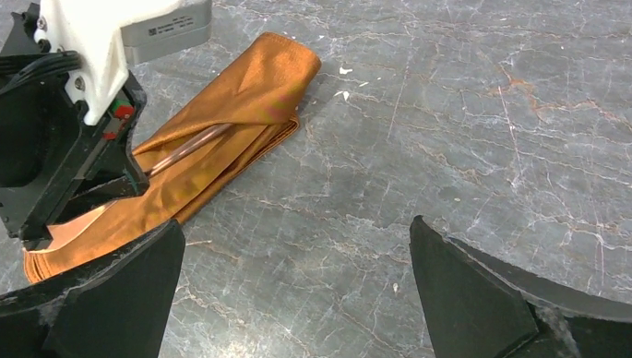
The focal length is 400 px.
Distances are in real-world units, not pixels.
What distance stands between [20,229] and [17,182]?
0.087 ft

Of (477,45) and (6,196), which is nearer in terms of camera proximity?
(6,196)

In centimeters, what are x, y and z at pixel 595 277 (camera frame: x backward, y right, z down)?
(-24.4, 16.8, 5.9)

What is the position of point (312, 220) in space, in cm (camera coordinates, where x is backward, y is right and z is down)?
(-29.3, -0.3, 3.1)

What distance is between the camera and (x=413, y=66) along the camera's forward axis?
330mm

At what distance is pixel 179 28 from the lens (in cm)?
15.9

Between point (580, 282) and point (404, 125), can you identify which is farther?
point (404, 125)

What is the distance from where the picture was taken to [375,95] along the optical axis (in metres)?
0.326

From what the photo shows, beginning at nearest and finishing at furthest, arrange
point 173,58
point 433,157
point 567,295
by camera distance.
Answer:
point 567,295, point 433,157, point 173,58

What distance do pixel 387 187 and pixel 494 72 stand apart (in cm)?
12.5

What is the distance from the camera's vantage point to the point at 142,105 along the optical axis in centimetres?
18.3

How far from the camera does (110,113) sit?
0.167 meters

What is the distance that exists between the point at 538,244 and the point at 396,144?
0.115 m

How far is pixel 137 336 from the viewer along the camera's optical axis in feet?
0.344

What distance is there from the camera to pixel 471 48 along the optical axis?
1.068 ft

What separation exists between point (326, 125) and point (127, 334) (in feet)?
0.808

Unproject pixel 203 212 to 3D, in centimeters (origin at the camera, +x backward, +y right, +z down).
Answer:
(-31.4, -9.0, 2.7)

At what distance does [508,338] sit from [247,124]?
10.02 inches

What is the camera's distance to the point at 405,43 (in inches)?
13.39

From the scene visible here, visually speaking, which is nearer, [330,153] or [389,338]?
[389,338]

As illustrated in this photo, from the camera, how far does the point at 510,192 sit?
274 mm

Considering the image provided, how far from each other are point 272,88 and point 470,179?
0.160 m

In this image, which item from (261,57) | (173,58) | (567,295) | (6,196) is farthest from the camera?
(173,58)
